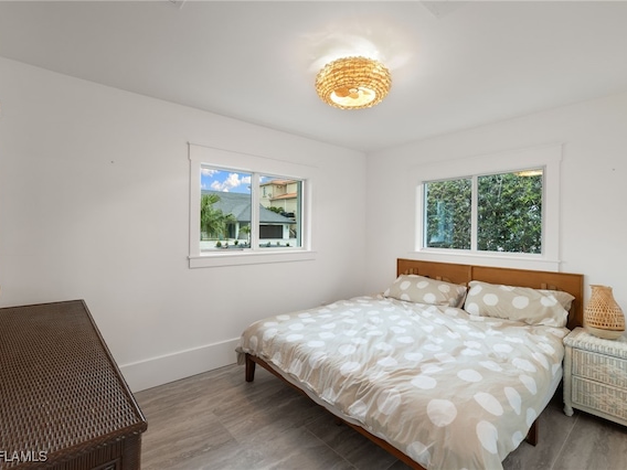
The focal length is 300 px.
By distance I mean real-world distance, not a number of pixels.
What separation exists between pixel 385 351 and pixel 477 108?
7.56ft

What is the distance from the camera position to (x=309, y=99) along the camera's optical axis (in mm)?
2568

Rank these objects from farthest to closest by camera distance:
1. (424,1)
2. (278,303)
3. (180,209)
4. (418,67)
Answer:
1. (278,303)
2. (180,209)
3. (418,67)
4. (424,1)

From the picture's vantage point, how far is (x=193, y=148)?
2845mm

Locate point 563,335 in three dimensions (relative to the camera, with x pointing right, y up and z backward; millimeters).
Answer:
(1943, -784, -2236)

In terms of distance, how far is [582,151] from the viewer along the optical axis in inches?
99.3

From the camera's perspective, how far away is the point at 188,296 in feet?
9.34

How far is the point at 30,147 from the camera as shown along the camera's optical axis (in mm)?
2177

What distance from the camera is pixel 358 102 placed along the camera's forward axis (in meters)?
2.11

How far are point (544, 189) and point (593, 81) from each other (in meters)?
0.96

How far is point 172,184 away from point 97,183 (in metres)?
0.55

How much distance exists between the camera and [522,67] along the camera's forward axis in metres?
2.00

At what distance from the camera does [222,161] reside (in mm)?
3020

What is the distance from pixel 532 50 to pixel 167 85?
2587mm

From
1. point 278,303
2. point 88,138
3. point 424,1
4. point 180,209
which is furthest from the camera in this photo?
point 278,303

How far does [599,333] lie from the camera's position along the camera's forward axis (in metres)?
2.11

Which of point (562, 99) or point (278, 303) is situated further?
point (278, 303)

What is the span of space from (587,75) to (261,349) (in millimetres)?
3185

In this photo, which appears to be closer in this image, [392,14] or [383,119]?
[392,14]

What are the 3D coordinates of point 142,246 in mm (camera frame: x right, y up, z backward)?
(-1459, -100, -2620)

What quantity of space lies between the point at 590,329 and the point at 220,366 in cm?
319

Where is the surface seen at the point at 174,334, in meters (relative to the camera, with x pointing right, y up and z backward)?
(-1.26, -0.91, -2.77)

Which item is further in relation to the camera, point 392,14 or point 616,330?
point 616,330
